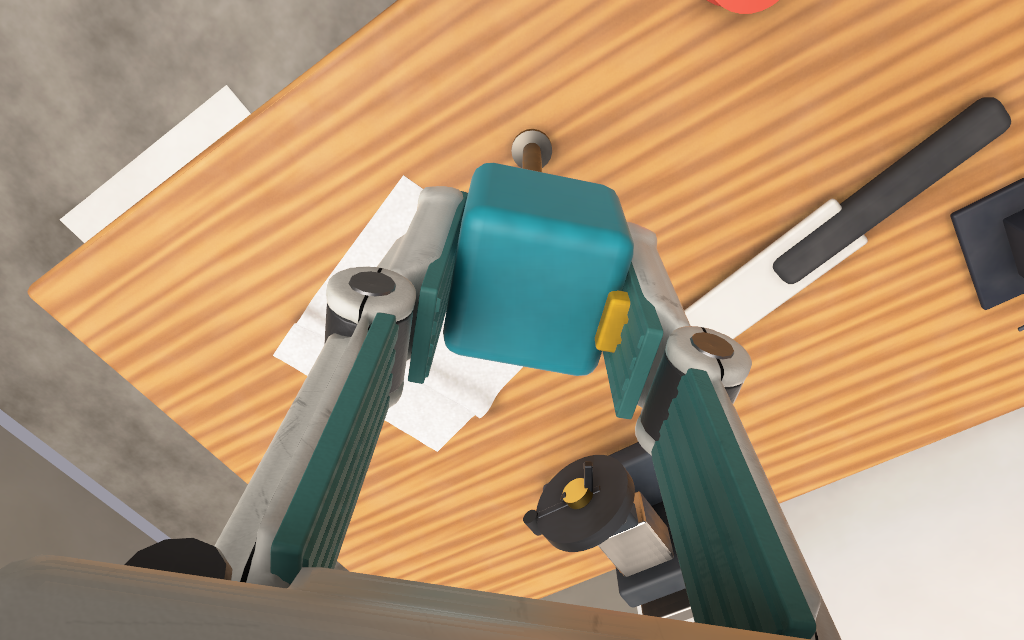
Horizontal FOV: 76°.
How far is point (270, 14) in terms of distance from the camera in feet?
4.151

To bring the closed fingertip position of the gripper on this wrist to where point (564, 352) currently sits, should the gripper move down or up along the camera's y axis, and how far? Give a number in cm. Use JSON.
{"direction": "down", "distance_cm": 2.0}

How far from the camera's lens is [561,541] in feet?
1.943

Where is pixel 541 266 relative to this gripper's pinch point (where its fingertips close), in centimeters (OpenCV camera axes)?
(0.1, 0.0, -2.5)

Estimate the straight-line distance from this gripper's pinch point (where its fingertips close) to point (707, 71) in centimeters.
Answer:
45.1

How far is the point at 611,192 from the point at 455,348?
0.057 metres

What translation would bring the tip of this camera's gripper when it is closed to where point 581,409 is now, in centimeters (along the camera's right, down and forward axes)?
(7.2, 11.2, 56.0)

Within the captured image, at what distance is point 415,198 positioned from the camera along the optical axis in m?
0.608

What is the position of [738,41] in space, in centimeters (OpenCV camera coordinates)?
(18.4, -22.7, 53.4)

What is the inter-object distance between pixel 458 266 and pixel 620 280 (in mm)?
37

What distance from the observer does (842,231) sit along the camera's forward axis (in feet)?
1.940

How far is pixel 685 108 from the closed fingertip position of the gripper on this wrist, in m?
0.449

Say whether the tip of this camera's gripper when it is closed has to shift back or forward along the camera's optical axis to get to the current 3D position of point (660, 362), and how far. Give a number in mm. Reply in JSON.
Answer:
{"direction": "back", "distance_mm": 36}

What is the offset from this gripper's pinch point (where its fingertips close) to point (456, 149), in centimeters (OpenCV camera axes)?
(-5.5, -14.0, 41.3)

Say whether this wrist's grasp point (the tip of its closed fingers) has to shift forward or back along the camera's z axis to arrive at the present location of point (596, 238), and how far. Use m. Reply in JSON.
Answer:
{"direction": "back", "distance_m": 0.027}

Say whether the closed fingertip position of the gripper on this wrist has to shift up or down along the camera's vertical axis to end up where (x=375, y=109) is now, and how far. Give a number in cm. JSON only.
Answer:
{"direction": "up", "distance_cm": 17.0}

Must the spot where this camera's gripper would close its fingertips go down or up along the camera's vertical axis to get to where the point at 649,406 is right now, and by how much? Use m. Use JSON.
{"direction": "down", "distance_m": 0.030}

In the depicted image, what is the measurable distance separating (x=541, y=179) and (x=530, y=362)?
0.154ft

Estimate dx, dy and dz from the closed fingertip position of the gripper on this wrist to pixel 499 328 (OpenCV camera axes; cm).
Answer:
(-0.8, 1.4, -1.6)

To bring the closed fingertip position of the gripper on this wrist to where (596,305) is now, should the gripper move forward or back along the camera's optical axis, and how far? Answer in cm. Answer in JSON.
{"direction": "back", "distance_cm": 2.0}
